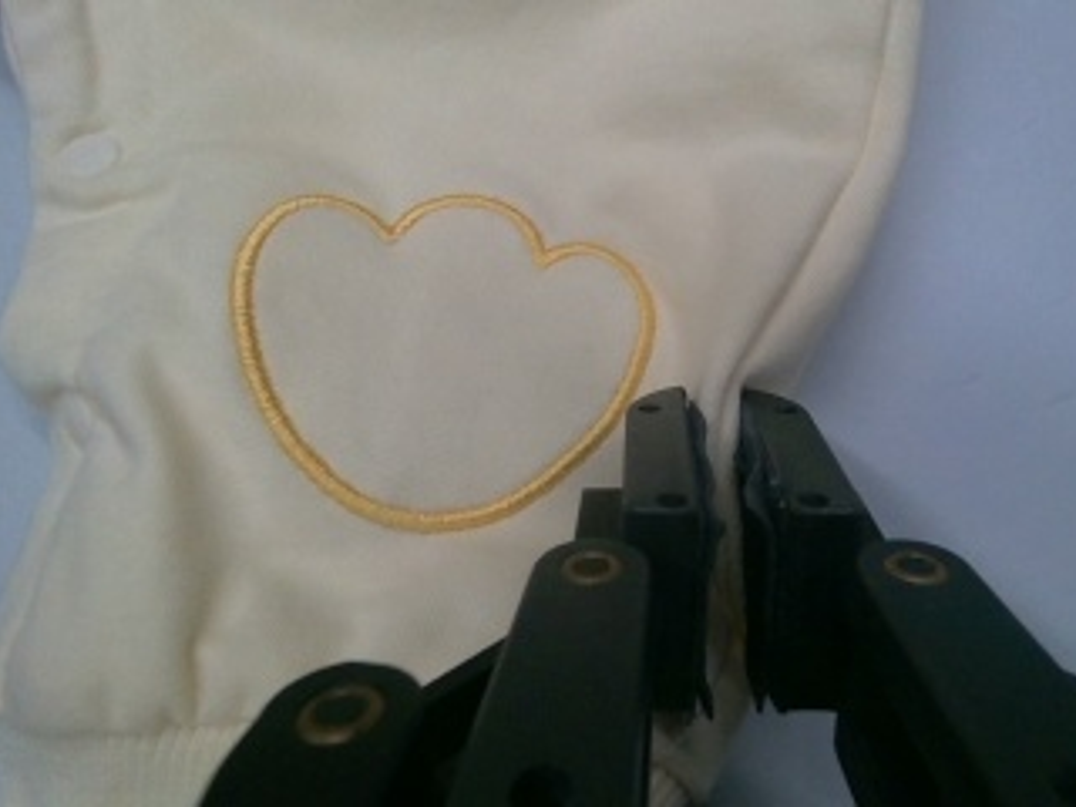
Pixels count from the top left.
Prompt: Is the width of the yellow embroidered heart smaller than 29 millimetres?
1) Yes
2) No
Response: 2) No

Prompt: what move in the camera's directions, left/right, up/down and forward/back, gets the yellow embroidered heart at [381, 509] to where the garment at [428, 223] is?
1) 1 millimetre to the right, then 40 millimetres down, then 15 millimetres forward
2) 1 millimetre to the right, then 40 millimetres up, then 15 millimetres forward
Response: 2) 1 millimetre to the right, then 40 millimetres up, then 15 millimetres forward

